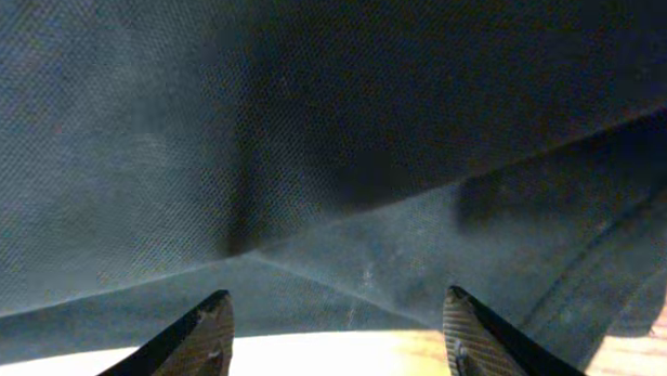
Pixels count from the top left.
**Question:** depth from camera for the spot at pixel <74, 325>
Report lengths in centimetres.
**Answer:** I'd say 13.7 centimetres.

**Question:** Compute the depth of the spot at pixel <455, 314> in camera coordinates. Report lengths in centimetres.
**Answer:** Roughly 8.4 centimetres.

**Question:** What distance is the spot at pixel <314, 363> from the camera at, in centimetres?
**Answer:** That's 15.0 centimetres.

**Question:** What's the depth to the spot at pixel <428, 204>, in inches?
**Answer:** 4.4 inches, roughly.

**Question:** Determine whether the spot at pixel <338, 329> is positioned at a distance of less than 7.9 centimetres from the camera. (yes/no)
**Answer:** No

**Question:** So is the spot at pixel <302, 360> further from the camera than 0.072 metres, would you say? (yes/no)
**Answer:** Yes

